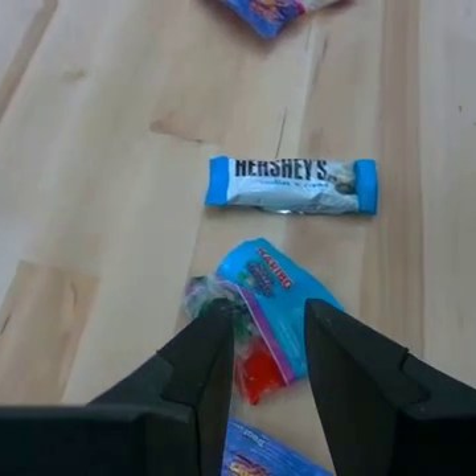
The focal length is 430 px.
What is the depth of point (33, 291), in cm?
21.6
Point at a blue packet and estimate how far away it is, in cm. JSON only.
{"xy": [299, 185], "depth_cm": 23.2}
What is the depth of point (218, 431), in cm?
7.7
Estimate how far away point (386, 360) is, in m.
0.072
